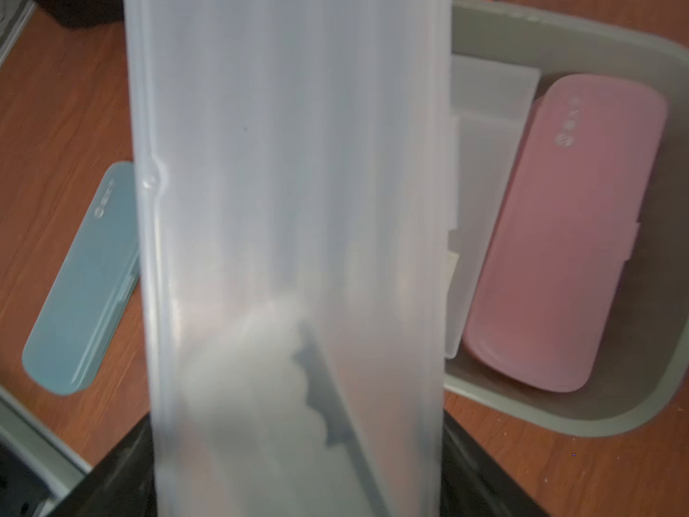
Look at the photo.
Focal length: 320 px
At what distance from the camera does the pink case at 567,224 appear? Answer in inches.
8.9 inches.

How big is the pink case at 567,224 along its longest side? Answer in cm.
21.7 centimetres.

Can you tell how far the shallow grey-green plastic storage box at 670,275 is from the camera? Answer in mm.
201 millimetres.

